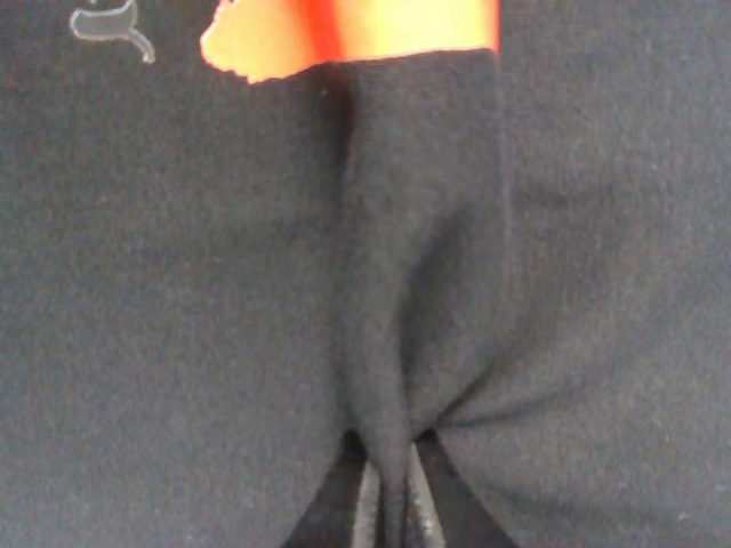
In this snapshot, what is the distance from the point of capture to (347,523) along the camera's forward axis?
0.283ft

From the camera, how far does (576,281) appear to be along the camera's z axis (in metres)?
0.108

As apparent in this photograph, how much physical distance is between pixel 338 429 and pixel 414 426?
13 millimetres

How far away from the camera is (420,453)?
10.5 cm

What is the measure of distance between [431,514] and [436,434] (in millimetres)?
24

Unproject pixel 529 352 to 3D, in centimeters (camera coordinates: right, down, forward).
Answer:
(2.6, 1.2, 10.9)

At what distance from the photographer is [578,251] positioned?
10.8 cm

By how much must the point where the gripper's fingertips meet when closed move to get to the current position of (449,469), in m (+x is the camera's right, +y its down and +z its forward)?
(0.008, -0.003, -0.019)

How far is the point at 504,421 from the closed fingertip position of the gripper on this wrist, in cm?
2.1

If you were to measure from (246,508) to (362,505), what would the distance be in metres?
0.030

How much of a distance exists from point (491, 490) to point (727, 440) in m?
0.040

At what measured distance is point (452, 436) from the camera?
0.112m

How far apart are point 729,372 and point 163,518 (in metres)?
0.096

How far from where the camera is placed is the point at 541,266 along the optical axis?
108 mm

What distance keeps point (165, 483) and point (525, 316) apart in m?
0.064

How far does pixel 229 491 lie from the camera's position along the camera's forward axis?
0.370 feet

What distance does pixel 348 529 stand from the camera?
8.5 cm

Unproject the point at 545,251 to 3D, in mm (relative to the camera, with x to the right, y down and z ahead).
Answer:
(28, -4, 108)

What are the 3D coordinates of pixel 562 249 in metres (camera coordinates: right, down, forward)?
(0.031, -0.005, 0.108)

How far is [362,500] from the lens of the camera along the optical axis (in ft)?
0.302
